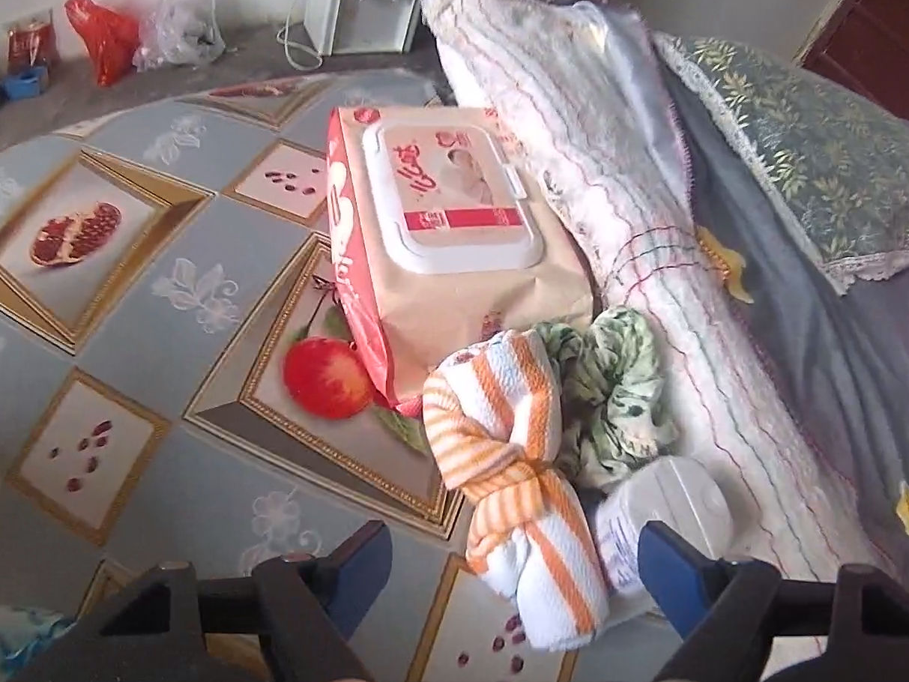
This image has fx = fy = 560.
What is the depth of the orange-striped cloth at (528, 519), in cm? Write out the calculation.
Physical size ≈ 12.1 cm
Endpoints: (471, 346), (570, 648)
Size in pixels = √((570 − 471)² + (648 − 346)²) = 318 px
Depth = focal length × physical size / size in pixels = 560 × 12.1 / 318 = 21.3 cm
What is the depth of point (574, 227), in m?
0.276
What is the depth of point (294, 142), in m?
0.330
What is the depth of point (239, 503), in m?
0.215
